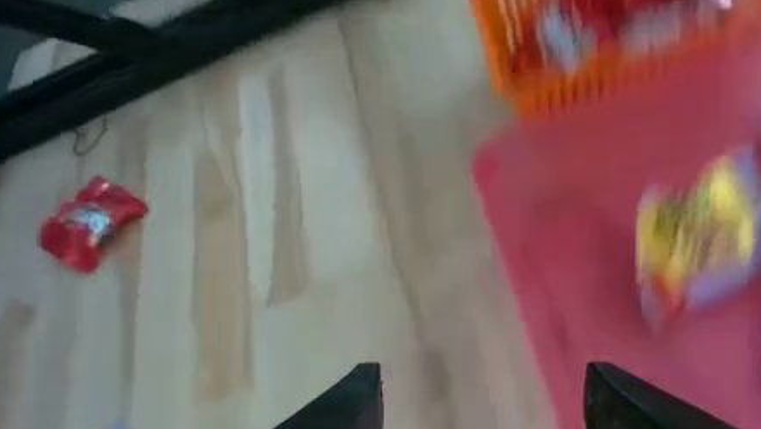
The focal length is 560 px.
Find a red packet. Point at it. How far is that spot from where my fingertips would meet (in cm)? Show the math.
Where the fingertips would meet: pixel (500, 392), depth ≈ 10.9 cm
Red packet: pixel (92, 217), depth ≈ 43.3 cm
Forward = object depth − fingertip depth = 43.3 − 10.9 = 32.4 cm
Right of the fingertips ≈ -28.5 cm
Down from the fingertips ≈ -8.0 cm
Distance = √(forward² + right² + down²) = √(32.4² + (-28.5)² + (-8.0)²) = 43.9 cm
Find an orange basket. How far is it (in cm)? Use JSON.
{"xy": [542, 87], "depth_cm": 34.4}
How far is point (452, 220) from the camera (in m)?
0.34
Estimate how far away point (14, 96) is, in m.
0.53
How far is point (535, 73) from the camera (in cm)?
34.9
